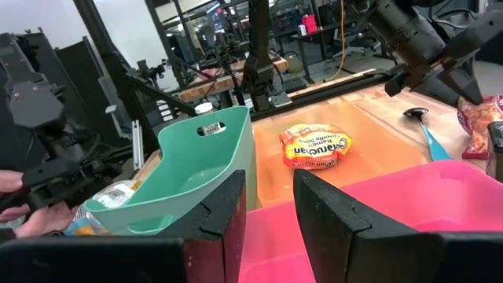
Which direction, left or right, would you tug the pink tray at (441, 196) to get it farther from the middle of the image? Right
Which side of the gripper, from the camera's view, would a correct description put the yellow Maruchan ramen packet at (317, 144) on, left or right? Right
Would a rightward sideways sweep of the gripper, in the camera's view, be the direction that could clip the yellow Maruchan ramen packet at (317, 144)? Yes
